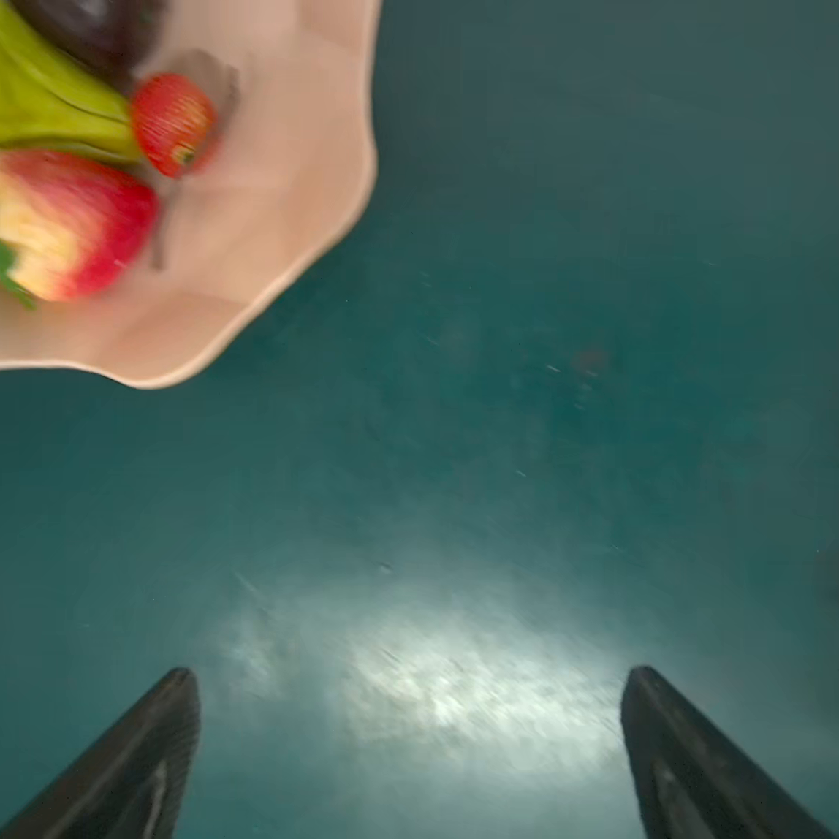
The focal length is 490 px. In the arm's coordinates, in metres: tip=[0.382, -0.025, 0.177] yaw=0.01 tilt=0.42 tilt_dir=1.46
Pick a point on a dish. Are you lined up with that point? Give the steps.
Dish: at (293, 227)
Where the gripper would land: (389, 513)
Offset right in the picture ≈ -0.042 m
Offset up in the picture ≈ 0.127 m
Picture right, in the arm's axes = (cos(yaw), sin(yaw)) = (cos(0.01), sin(0.01)) = (1.000, 0.010)
Picture up, in the arm's axes = (-sin(yaw), cos(yaw)) = (-0.010, 1.000)
Move = offset right * picture right + offset up * picture up = -0.042 * (1.000, 0.010) + 0.127 * (-0.010, 1.000) = (-0.043, 0.127) m
Goal = tip + move = (0.382, -0.025) + (-0.043, 0.127) = (0.339, 0.102) m
Distance to move = sqrt((-0.043)^2 + 0.127^2) = 0.134 m
Lined up (within 0.02 m)? 0.134 >= 0.02, so no
